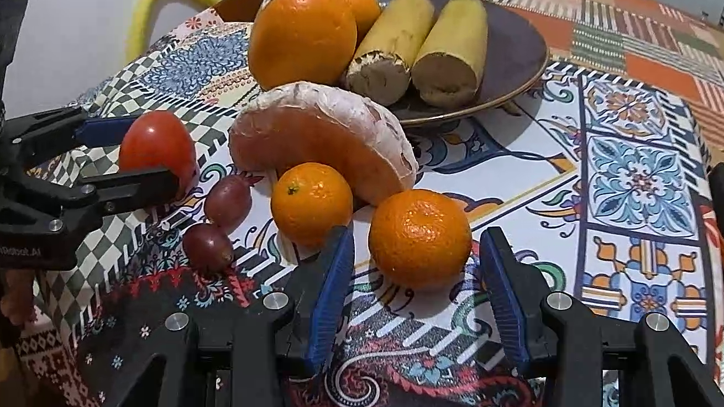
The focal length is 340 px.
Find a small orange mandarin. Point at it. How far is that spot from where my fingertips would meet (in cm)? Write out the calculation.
Where the fingertips would meet: at (416, 248), depth ≈ 12.9 cm
Small orange mandarin: at (419, 234), depth ≈ 10.6 cm
Forward = object depth − fingertip depth = 10.6 − 12.9 = -2.3 cm
Right of the fingertips ≈ 0.1 cm
Down from the fingertips ≈ -1.1 cm
Total distance = √(forward² + right² + down²) = √((-2.3)² + 0.1² + (-1.1)²) = 2.6 cm
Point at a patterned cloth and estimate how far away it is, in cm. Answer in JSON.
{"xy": [588, 169], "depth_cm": 16.4}
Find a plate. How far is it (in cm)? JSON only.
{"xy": [517, 55], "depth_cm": 21.4}
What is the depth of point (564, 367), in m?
0.054
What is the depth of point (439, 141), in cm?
18.4
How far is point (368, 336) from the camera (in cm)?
11.1
